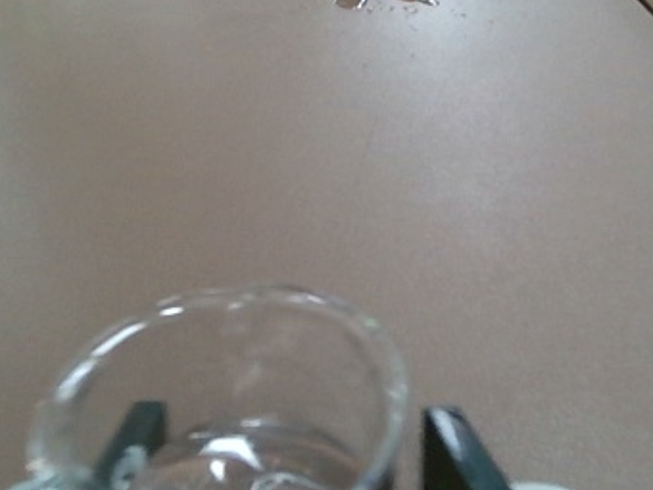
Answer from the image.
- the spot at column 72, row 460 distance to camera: 0.131 m.
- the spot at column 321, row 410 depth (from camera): 0.156 m.
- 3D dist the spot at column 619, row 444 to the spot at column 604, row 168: 0.120 m.
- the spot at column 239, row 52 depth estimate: 0.360 m.
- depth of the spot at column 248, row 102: 0.313 m.
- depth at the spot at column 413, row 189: 0.250 m.
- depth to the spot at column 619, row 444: 0.162 m.
